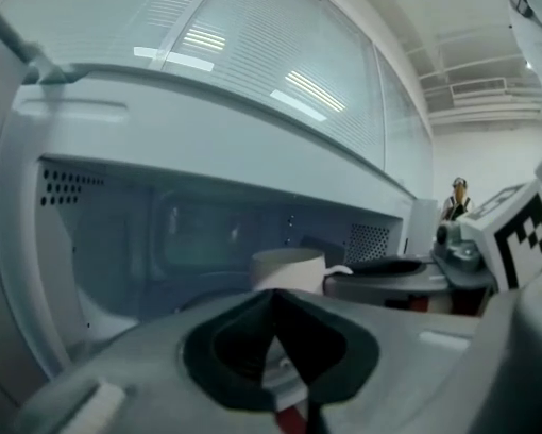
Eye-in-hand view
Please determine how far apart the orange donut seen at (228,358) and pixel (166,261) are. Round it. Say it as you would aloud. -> not in frame
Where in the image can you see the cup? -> (287,266)
